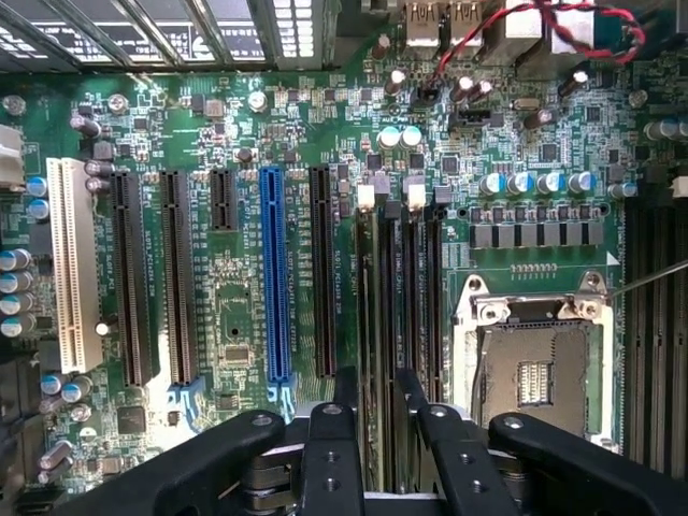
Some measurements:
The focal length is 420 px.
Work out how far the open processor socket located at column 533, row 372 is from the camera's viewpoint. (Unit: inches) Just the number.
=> 7.7
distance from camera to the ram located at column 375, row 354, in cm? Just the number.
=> 18.9
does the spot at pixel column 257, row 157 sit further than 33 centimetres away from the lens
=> No.
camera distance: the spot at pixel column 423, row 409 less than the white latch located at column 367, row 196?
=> Yes.
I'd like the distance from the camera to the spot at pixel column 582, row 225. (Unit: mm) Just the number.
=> 188
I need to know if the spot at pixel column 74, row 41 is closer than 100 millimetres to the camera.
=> No.
